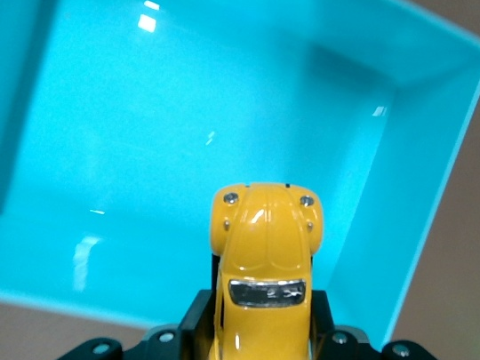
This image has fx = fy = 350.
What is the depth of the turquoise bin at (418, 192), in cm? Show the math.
Physical size ≈ 32.2 cm
Edges: (22, 126), (451, 169)
Apparent size = √((451 - 22)² + (169 - 126)²) = 431 px
Depth = focal length · physical size / apparent size = 350 · 32.2 / 431 = 26.1 cm
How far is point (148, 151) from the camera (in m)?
0.286
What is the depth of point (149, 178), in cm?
28.9
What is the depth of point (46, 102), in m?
0.266
